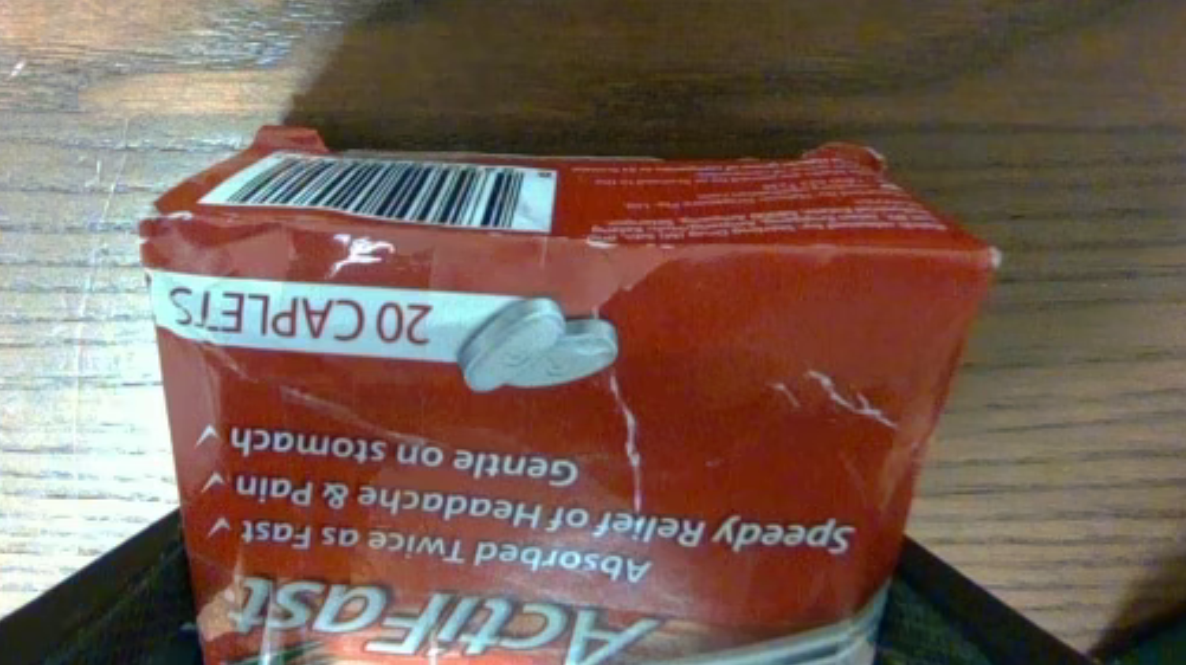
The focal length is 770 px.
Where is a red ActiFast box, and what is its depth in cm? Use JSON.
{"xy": [557, 379], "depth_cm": 6.3}
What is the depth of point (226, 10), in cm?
8.9
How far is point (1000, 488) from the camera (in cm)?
10.4
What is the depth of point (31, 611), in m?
0.07
